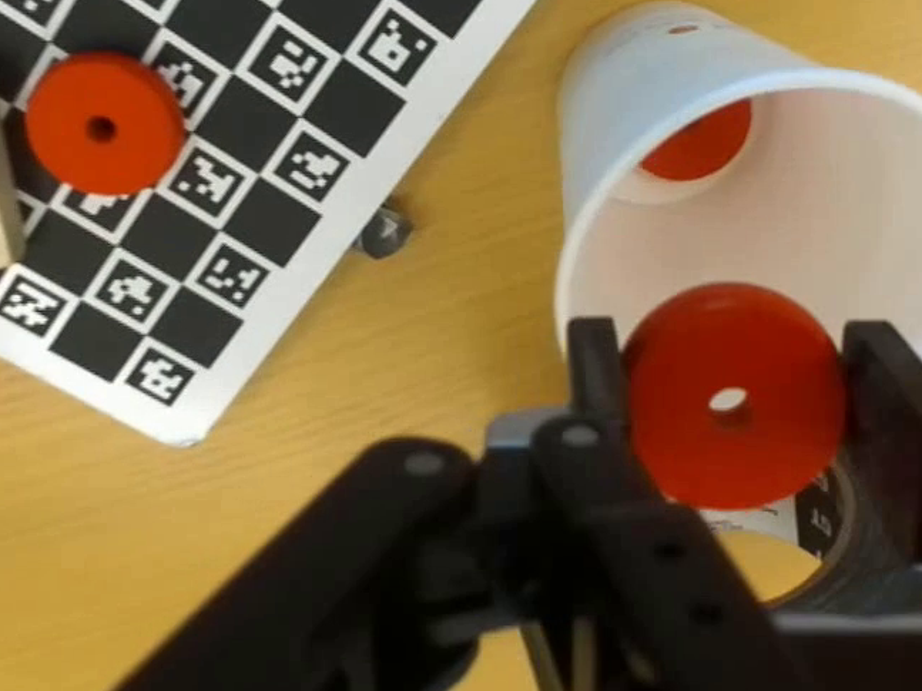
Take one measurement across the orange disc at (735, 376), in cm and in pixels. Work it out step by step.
True size ~ 3.7 cm
Edge pixels: (729, 284), (744, 509)
Size in the image = sqrt((744 - 729)**2 + (509 - 284)**2) = 225 px
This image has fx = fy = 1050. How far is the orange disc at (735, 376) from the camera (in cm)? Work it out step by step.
Depth = focal length * true size / size in the image = 1050 * 3.7 / 225 = 17.3 cm
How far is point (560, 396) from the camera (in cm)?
34.7
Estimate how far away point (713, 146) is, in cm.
29.7
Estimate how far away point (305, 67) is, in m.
0.27
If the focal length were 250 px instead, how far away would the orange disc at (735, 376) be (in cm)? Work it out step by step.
Depth = focal length * true size / size in the image = 250 * 3.7 / 225 = 4.1 cm
